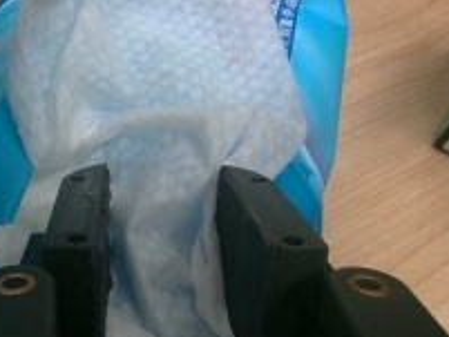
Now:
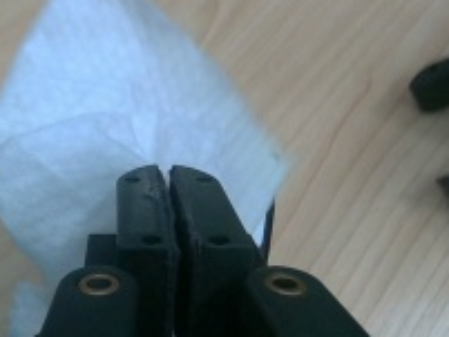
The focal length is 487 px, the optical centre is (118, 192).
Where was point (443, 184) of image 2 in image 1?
moved
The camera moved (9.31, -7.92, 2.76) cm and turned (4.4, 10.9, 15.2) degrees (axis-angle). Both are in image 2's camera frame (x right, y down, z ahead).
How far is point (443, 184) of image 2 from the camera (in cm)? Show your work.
In image 1: it moved, so can't triangulate
Depth: about 18.9 cm
